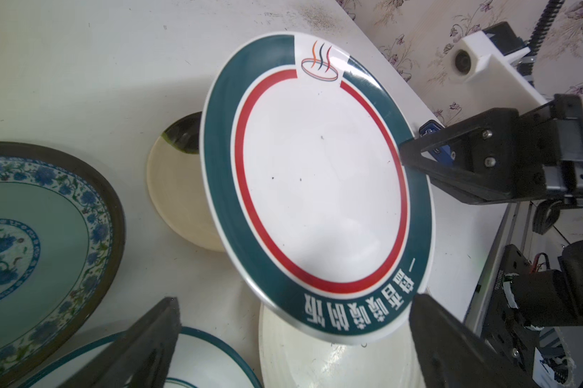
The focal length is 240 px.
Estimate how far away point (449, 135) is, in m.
0.192
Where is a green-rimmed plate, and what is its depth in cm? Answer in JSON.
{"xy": [321, 209], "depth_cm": 14.6}
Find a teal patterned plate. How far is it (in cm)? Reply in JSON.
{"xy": [43, 217], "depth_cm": 17.4}
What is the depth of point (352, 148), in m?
0.182
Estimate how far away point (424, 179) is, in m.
0.201
